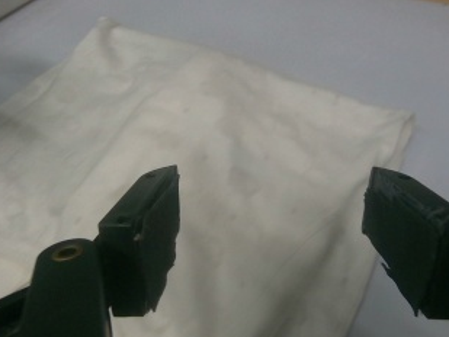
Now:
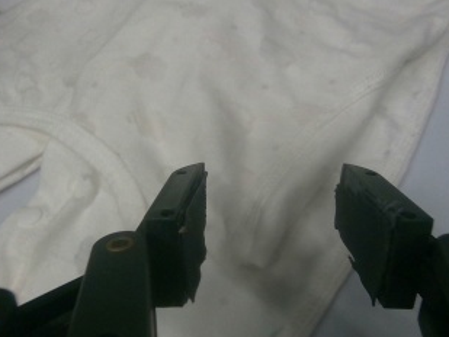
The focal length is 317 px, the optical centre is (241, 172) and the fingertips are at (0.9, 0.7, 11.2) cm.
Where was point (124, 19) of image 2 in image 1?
[104, 144]
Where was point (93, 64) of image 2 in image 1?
[77, 197]
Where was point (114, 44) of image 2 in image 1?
[96, 176]
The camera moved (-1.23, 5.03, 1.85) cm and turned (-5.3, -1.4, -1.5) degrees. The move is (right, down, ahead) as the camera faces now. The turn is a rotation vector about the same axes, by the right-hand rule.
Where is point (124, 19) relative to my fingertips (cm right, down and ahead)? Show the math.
In image 1: (104, 144)
Lens distortion: small
With the camera's turn undone = (104, 144) rotated by (5.3, 1.4, 1.5) degrees = (113, 111)
Shift in y = 111 − 19 = 92 px
Pixels from centre = 111 − 172 = -61 px
Depth = (focal length × move down − pixels from centre × move ahead) ÷ shift = (317 × 5.03 − (-61) × 1.85) ÷ 92 = (1594.51 − (-112.85)) ÷ 92 = 1707.36 ÷ 92 = 18.6 cm
Right of the camera = (x − centre x) × depth ÷ focal length = (124 − 241) × 18.6 ÷ 317 = -6.9 cm
Down from the camera = (y − centre y) × depth ÷ focal length = (19 − 172) × 18.6 ÷ 317 = -9.0 cm
From the fingertips = (right, down, depth) − fingertips = (-6.9, -9.0, 18.6) − (0.9, 0.7, 11.2) = (-7.8, -9.7, 7.4) cm
Would the fingertips close on that exact spot? no
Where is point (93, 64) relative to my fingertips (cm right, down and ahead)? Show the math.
In image 1: (77, 197)
Lens distortion: small
With the camera's turn undone = (77, 197) rotated by (5.3, 1.4, 1.5) degrees = (87, 163)
Shift in y = 163 − 64 = 99 px
Pixels from centre = 163 − 172 = -9 px
Depth = (focal length × move down − pixels from centre × move ahead) ÷ shift = (317 × 5.03 − (-9) × 1.85) ÷ 99 = (1594.51 − (-16.65)) ÷ 99 = 1611.16 ÷ 99 = 16.3 cm
Right of the camera = (x − centre x) × depth ÷ focal length = (93 − 241) × 16.3 ÷ 317 = -7.6 cm
Down from the camera = (y − centre y) × depth ÷ focal length = (64 − 172) × 16.3 ÷ 317 = -5.6 cm
From the fingertips = (right, down, depth) − fingertips = (-7.6, -5.6, 16.3) − (0.9, 0.7, 11.2) = (-8.5, -6.3, 5.1) cm
Would the fingertips close on that exact spot? no
